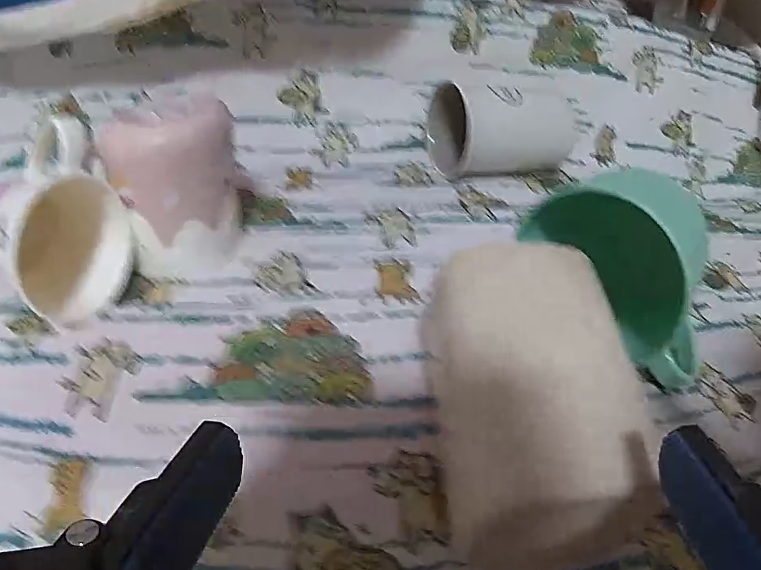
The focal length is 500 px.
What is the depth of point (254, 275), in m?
0.28
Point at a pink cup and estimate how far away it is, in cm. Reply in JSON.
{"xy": [174, 179], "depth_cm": 23.3}
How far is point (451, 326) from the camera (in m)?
0.17
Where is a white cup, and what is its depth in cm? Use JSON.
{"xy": [499, 131], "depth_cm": 37.6}
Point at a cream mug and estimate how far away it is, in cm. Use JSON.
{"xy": [60, 244], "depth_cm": 22.3}
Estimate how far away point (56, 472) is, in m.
0.15
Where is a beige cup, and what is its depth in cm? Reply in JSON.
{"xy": [531, 399], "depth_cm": 14.0}
